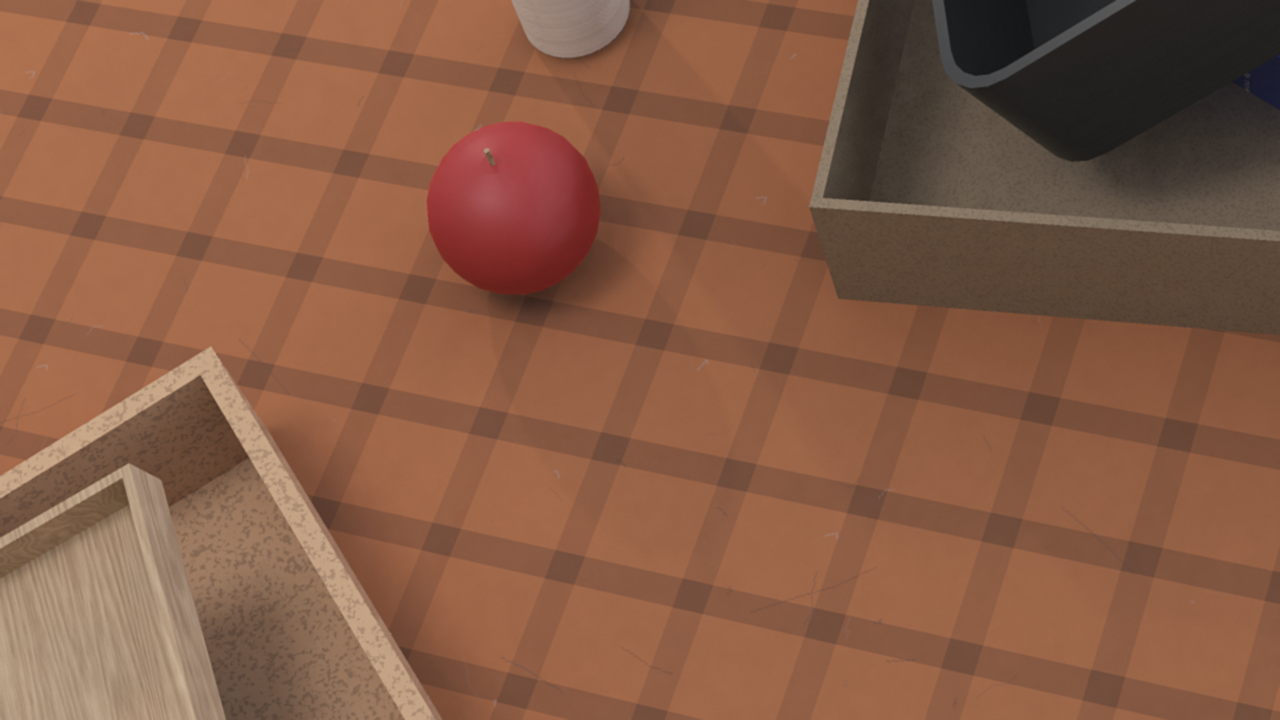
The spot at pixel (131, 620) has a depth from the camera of 1.19 meters.
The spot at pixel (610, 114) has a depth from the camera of 1.38 meters.
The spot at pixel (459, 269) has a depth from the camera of 1.31 meters.
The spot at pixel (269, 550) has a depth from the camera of 1.30 meters.
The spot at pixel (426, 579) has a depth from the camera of 1.28 meters.
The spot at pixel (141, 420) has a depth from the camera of 1.27 meters.
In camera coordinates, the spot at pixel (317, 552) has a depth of 1.21 meters.
